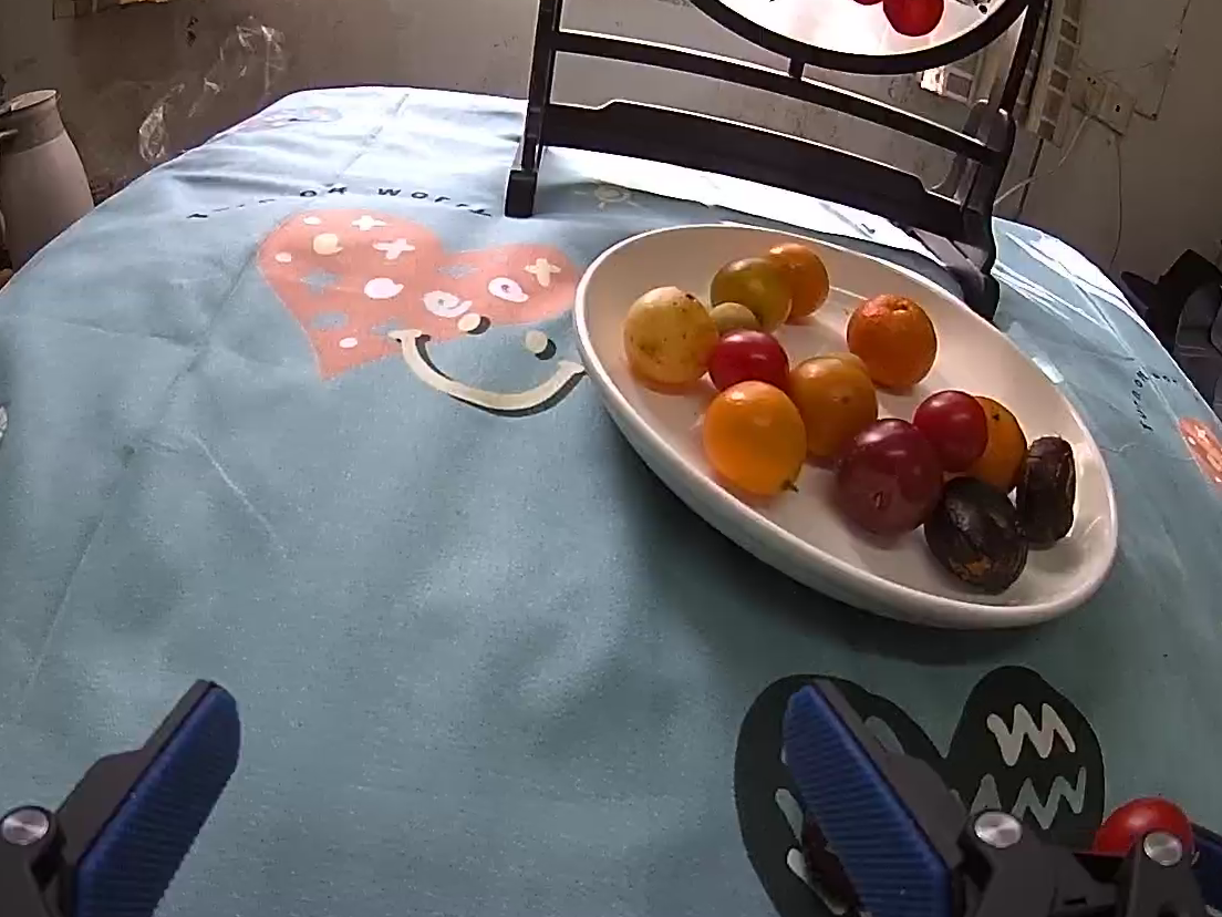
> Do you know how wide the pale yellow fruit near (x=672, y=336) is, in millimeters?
About 35 millimeters, judging by the image.
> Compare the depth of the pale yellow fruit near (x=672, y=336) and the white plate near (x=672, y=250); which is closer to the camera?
The nearer one is the pale yellow fruit.
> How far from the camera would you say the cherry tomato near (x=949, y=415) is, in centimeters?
I'd estimate 20.7 centimeters.
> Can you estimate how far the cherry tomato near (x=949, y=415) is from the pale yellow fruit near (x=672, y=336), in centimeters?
It's about 10.8 centimeters.
